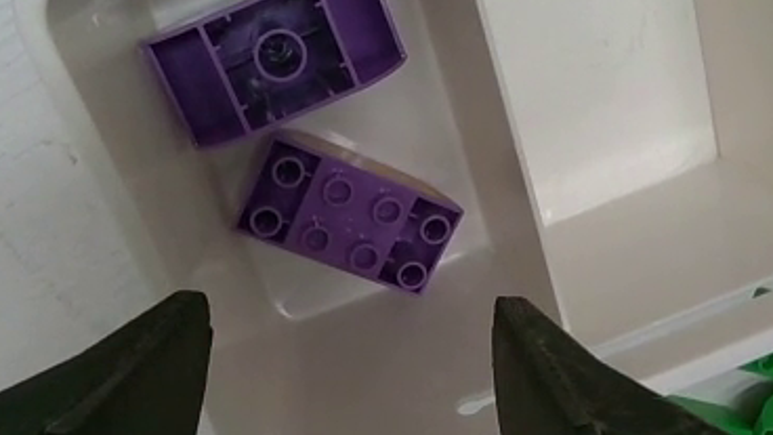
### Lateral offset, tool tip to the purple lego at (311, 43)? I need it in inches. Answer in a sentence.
Seen from the wrist camera, the purple lego at (311, 43) is offset from the fingertips by 0.5 in left.

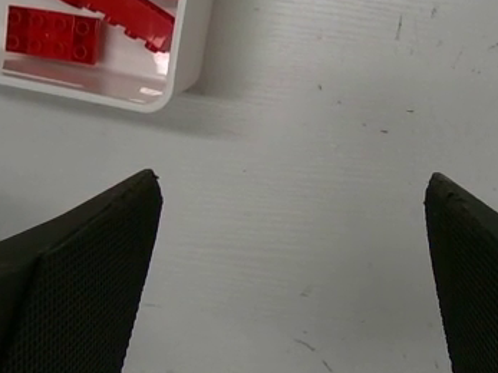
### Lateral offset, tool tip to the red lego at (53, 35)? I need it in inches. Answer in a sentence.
Seen from the wrist camera, the red lego at (53, 35) is offset from the fingertips by 6.7 in left.

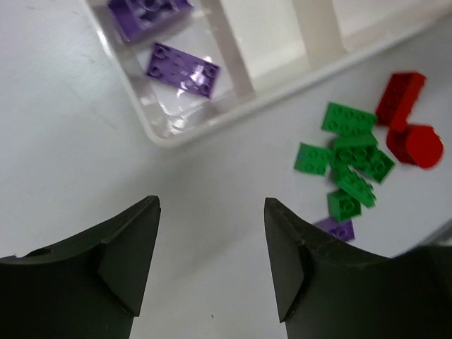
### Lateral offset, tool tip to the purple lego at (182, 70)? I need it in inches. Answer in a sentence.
Seen from the wrist camera, the purple lego at (182, 70) is offset from the fingertips by 1.2 in left.

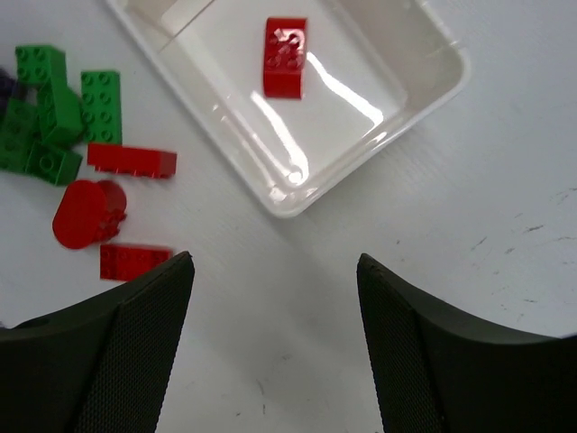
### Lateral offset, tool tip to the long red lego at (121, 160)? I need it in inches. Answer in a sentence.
Seen from the wrist camera, the long red lego at (121, 160) is offset from the fingertips by 5.1 in left.

